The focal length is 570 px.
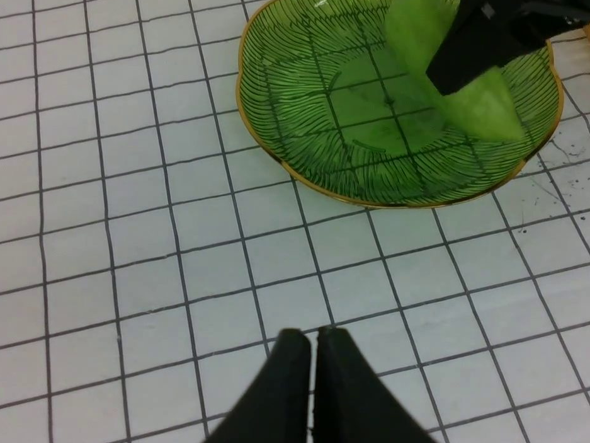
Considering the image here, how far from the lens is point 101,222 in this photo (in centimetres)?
43.0

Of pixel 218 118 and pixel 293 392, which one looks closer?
pixel 293 392

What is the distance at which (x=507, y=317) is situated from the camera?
38.7cm

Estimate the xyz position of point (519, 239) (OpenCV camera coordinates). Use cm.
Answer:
(16.4, 1.3, 41.4)

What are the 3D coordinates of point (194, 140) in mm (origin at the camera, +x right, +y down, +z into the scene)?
(-82, -65, 463)

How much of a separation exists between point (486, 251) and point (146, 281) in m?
0.246

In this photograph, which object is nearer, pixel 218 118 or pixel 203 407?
pixel 203 407

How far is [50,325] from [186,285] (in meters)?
0.095

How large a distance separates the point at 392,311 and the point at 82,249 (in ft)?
0.751

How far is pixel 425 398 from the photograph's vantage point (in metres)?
0.364

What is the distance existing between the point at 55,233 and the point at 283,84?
0.217 metres

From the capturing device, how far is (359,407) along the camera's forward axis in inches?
3.30

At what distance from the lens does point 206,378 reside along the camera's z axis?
14.74 inches

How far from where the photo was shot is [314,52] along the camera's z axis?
49.9 centimetres

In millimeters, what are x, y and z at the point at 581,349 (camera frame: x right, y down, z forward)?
(190, 85, 376)

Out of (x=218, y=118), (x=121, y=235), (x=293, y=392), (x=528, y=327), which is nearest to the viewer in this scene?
(x=293, y=392)

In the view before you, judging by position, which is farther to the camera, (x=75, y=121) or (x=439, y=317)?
(x=75, y=121)

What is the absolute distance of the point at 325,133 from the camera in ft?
1.515

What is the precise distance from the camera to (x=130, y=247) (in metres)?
0.420

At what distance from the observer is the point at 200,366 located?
0.378 m

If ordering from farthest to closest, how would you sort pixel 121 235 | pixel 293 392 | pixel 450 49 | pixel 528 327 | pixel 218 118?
pixel 218 118
pixel 121 235
pixel 528 327
pixel 450 49
pixel 293 392

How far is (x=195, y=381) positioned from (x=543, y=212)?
0.280 meters

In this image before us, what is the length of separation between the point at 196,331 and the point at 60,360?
9.1 cm
